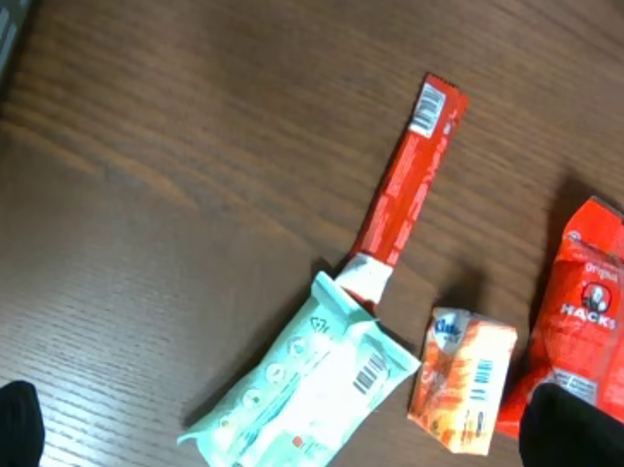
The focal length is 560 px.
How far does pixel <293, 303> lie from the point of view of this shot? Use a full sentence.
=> The camera is separated from pixel <293, 303> by 34.6 centimeters.
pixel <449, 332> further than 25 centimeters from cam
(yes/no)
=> yes
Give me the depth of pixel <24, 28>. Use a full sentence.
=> The range from the camera to pixel <24, 28> is 30.8 centimeters.
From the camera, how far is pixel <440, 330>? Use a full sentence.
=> Relative to the camera, pixel <440, 330> sits at a depth of 34.9 centimeters.
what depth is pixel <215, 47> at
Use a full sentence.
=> From the viewpoint of this photo, pixel <215, 47> is 33.1 centimeters away.
